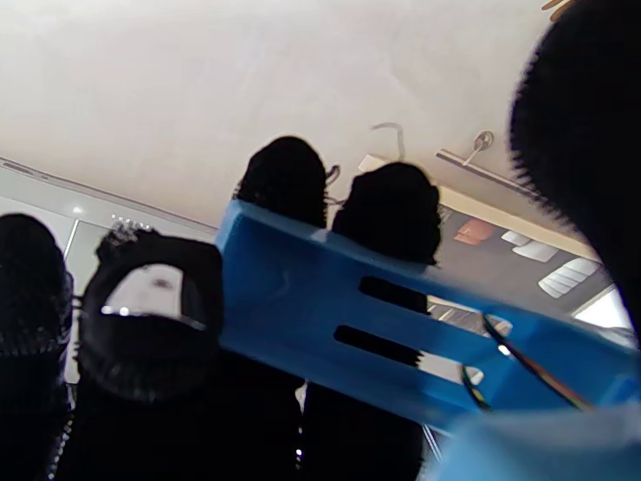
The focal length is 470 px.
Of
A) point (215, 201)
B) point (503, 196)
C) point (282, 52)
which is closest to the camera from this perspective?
point (282, 52)

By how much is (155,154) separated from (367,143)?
1.032 feet

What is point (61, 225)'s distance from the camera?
0.68 m

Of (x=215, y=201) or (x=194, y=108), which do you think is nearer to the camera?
(x=194, y=108)

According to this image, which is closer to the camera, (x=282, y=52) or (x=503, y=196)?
(x=282, y=52)

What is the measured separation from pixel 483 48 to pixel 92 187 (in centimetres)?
57.5

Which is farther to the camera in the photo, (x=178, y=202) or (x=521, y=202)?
(x=521, y=202)

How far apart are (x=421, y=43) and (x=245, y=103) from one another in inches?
9.41

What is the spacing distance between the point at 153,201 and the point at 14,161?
206 mm

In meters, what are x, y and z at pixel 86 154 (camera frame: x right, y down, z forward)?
(-0.330, -0.123, 0.623)

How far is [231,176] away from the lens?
0.71 m

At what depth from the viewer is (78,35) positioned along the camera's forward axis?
0.53m

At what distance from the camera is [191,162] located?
2.228ft

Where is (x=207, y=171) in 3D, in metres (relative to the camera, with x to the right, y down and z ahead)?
(-0.171, -0.104, 0.695)

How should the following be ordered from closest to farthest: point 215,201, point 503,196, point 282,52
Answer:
point 282,52 → point 215,201 → point 503,196

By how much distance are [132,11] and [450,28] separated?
40.1 cm

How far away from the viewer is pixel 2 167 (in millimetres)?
588

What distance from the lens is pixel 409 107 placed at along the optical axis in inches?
28.30

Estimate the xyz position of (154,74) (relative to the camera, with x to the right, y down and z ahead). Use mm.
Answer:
(-213, -214, 584)

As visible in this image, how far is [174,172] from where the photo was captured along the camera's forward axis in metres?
0.68

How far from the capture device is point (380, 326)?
0.337ft

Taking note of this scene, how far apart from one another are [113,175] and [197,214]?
14.5 cm

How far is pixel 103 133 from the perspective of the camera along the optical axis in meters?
0.61
